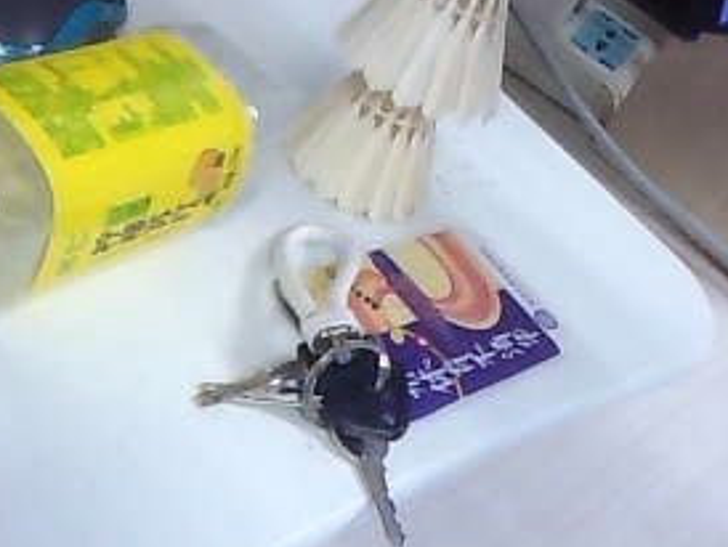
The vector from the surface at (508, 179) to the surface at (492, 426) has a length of 6.3 in.
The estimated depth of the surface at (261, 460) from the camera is 14.1 in.
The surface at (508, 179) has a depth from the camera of 21.3 in.
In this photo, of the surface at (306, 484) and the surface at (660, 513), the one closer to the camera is the surface at (306, 484).
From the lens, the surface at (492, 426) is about 16.4 in away.
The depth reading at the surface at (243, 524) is 13.3 in.
